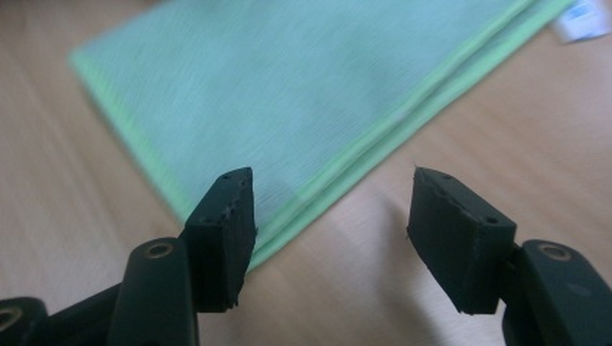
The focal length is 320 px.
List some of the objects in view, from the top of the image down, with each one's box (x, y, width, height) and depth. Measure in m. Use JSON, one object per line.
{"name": "green cloth", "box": [71, 0, 499, 267], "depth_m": 0.138}
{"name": "white plastic wrapper", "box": [553, 0, 58, 43], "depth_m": 0.152}

